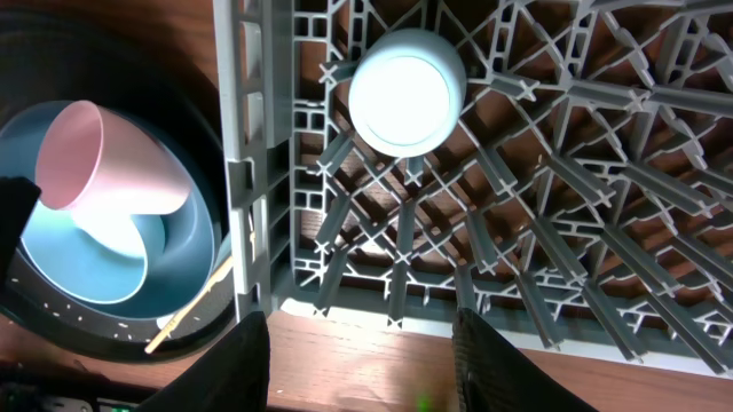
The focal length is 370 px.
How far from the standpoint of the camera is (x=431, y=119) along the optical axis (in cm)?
17.9

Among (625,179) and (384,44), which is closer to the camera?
(384,44)

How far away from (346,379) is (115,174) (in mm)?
301

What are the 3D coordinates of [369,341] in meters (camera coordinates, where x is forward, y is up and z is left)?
(0.380, -0.140, -0.007)

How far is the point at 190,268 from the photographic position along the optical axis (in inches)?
13.28

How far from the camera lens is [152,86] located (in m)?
0.29

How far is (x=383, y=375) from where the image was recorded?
15.55 inches

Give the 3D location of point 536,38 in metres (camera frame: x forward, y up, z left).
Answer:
(0.243, 0.110, -0.114)

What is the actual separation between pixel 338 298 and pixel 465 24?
0.24 meters

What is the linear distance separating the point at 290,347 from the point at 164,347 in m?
0.14

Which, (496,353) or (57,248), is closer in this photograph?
(496,353)

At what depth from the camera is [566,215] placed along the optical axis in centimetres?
28.4

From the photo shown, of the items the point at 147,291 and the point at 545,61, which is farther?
the point at 147,291

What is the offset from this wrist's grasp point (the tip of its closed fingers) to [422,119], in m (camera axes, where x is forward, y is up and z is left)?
(0.086, 0.076, -0.029)

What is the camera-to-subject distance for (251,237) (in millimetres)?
259

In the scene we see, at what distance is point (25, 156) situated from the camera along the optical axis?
1.029ft

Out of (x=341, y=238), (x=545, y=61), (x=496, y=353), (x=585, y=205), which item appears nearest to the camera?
(x=496, y=353)

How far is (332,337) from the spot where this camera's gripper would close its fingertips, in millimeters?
308

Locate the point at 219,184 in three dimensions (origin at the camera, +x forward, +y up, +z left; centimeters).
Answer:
(31.2, 1.7, 12.1)

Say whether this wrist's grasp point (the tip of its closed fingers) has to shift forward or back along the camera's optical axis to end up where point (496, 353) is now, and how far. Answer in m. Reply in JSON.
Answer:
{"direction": "back", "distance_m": 0.020}

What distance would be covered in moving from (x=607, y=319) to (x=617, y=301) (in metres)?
0.06

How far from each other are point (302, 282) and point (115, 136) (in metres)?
0.19

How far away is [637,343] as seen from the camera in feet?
0.79

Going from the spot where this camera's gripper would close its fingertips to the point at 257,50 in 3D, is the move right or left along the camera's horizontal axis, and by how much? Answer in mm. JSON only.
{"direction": "left", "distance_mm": 64}

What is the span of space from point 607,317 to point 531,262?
6.4 cm

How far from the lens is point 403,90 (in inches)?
6.97

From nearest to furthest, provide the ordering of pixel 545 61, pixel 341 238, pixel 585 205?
pixel 545 61 < pixel 585 205 < pixel 341 238
